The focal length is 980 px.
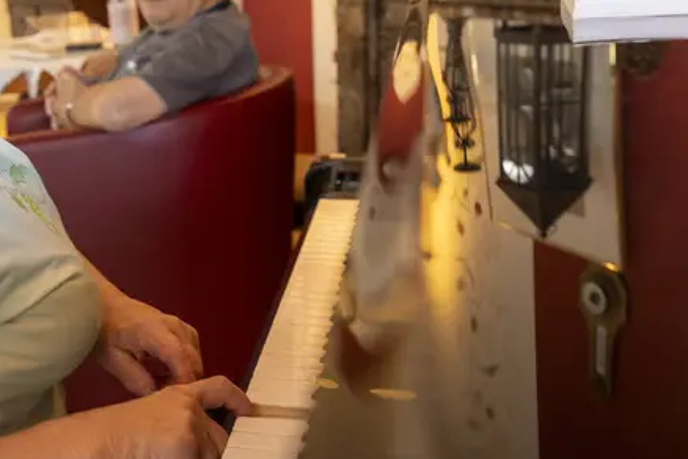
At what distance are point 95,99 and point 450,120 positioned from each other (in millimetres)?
732

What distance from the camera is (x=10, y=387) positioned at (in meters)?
0.75

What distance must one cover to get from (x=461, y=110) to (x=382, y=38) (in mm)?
2008

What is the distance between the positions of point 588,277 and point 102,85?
1245 millimetres

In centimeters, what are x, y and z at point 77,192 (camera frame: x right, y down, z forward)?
(-50, -7, 179)

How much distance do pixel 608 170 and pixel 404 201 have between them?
0.78 feet

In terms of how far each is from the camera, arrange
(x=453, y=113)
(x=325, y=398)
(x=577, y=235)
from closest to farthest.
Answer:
(x=325, y=398) → (x=577, y=235) → (x=453, y=113)

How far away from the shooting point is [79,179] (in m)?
1.79

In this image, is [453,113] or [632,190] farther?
[453,113]

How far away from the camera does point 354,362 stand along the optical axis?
78cm

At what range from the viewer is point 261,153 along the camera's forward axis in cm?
208

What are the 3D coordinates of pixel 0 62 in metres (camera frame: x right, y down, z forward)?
(-1.13, -0.55, 3.10)

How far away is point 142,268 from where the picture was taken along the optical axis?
74.8 inches

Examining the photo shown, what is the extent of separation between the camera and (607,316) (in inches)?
34.8

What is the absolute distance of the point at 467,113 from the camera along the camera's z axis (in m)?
1.44

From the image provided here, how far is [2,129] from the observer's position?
3466 millimetres

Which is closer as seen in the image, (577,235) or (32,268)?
(32,268)

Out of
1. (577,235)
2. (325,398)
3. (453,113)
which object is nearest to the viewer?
(325,398)

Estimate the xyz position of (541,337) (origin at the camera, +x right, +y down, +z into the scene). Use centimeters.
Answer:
(16, 9, 88)

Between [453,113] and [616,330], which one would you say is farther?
[453,113]

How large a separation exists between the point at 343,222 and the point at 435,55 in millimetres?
627

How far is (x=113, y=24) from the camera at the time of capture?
11.7 feet

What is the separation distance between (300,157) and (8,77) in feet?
3.87
